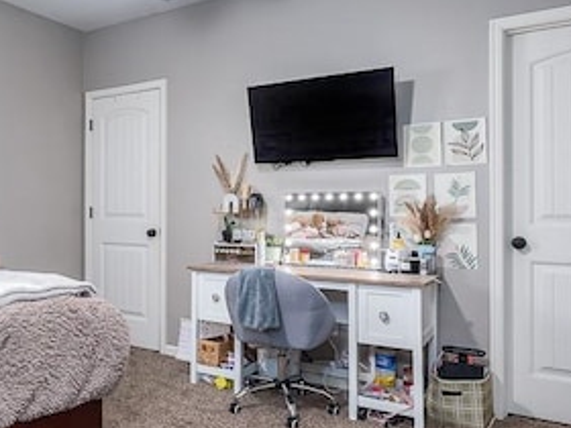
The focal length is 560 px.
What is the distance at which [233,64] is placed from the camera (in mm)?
3916

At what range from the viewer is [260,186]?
3.84 meters

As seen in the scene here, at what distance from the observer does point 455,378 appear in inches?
123

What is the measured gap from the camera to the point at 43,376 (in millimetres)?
1950

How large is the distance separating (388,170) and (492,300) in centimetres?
87

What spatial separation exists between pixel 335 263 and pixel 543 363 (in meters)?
1.12

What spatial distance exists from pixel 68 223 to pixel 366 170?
2.32 meters

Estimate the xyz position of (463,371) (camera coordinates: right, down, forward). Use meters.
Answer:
(0.84, 0.79, 3.18)

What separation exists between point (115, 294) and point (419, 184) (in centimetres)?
239

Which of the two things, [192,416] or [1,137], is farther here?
[1,137]

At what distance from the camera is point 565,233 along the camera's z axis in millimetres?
3294

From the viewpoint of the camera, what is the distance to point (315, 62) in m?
3.70

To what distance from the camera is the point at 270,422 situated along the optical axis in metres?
2.93

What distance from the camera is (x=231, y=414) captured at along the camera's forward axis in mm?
2985

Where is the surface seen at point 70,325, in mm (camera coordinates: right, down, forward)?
(-837, 435, 2067)

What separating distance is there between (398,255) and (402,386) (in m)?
0.68

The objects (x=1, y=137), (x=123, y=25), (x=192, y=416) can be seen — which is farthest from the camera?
(x=123, y=25)

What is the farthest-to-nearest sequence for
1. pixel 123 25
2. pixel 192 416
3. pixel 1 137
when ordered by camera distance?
pixel 123 25 > pixel 1 137 > pixel 192 416

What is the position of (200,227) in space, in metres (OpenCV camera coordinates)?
(-0.63, 0.09, 4.01)

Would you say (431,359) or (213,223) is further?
(213,223)

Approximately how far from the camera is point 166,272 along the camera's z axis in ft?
13.5

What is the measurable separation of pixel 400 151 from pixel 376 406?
1.41 m

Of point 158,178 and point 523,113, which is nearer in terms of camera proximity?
point 523,113
